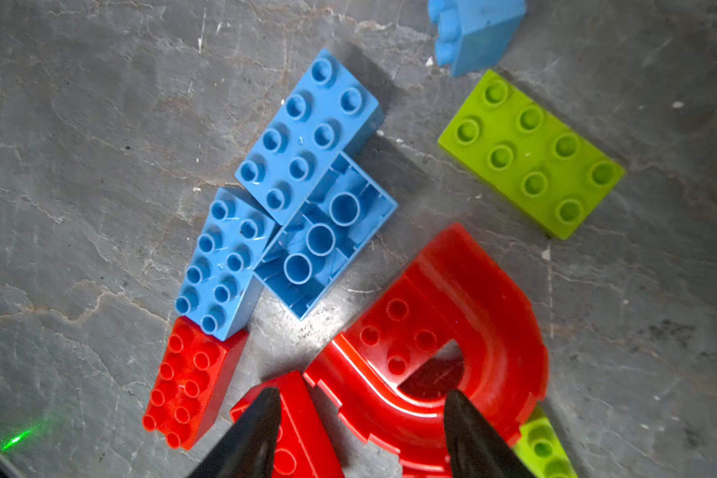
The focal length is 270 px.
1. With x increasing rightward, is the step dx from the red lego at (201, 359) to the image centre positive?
yes
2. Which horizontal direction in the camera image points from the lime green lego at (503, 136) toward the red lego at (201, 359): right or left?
left
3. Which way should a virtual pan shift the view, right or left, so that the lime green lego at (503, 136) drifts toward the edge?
left
